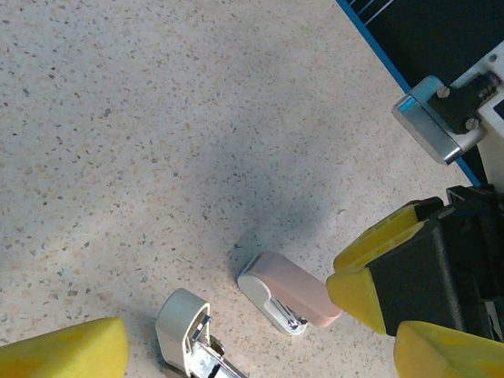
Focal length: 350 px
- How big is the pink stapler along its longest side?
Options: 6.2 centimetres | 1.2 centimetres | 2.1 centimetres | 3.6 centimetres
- 6.2 centimetres
